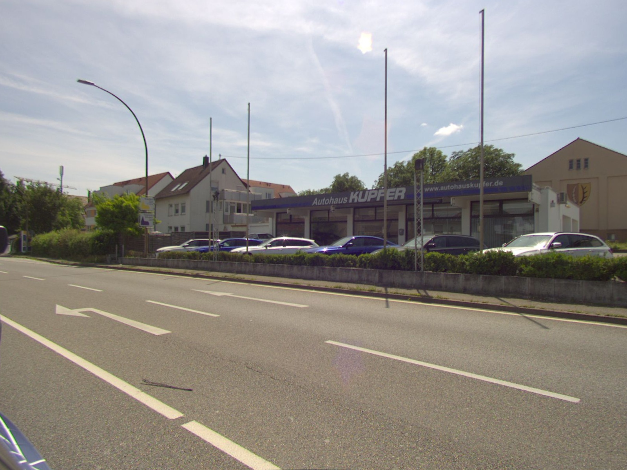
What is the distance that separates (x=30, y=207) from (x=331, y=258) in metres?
53.0

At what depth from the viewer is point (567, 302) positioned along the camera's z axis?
813cm

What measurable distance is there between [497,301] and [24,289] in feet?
46.0

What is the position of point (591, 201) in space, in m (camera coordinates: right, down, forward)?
(32.42, -3.81, 45.44)

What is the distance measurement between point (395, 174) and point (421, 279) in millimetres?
41310

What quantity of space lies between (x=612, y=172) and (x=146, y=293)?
5169cm

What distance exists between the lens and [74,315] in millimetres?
7927

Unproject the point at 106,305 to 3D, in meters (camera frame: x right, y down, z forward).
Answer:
(-4.85, 1.61, 9.21)

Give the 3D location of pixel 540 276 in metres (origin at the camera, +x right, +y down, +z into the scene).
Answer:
(5.00, 0.89, 8.57)

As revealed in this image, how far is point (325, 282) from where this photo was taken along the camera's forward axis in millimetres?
12375

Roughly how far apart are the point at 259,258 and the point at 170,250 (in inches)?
428

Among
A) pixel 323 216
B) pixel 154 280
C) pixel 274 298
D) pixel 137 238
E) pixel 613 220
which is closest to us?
pixel 274 298

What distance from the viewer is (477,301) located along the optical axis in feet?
27.7

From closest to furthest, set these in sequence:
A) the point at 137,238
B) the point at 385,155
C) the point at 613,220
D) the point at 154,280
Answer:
the point at 385,155 → the point at 154,280 → the point at 137,238 → the point at 613,220

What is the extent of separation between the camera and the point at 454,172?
147ft

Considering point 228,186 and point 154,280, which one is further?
point 228,186

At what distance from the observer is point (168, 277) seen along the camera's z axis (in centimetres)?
1645

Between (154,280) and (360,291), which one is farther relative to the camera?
(154,280)

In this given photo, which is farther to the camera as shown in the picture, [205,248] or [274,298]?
[205,248]

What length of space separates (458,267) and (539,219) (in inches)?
481

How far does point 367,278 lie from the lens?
11.7m

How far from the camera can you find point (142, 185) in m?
69.4

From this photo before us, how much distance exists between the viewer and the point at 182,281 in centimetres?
1489
